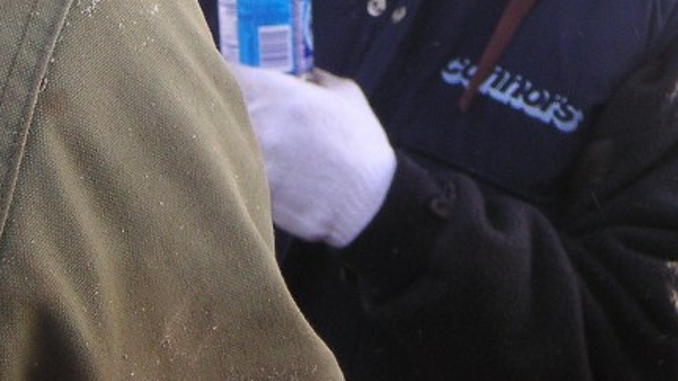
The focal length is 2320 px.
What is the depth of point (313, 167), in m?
1.530
